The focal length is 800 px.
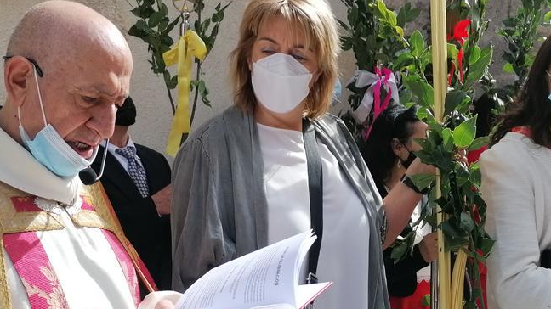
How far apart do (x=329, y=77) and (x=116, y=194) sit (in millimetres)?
895

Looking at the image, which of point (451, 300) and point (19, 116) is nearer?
point (19, 116)

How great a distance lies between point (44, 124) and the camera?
5.48 ft

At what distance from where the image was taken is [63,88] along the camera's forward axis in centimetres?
165

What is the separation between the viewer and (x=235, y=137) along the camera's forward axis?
7.69 ft

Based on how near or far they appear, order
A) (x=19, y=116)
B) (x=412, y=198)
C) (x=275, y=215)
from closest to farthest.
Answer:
(x=19, y=116)
(x=275, y=215)
(x=412, y=198)

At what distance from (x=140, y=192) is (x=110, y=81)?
4.36 feet

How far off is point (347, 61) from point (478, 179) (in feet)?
8.04

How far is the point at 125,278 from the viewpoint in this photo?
1836mm

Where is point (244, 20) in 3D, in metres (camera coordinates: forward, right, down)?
(2.45, -0.10, -0.41)

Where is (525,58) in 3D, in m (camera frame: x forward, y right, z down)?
(3.40, 1.04, -0.40)

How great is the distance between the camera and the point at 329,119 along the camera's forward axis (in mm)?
2665

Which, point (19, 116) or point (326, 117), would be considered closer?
point (19, 116)

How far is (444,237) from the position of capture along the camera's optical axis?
2.58 metres

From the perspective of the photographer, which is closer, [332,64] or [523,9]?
[332,64]

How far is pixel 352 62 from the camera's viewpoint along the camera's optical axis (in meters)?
4.87

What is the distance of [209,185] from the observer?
2222mm

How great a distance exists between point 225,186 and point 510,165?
1.02m

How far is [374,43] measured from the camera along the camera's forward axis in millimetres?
3967

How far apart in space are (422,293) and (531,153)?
901 millimetres

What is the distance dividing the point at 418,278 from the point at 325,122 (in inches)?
43.5

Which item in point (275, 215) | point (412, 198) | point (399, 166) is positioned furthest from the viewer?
point (399, 166)

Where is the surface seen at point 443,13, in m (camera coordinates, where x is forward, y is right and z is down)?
(2.48, 0.51, -0.43)
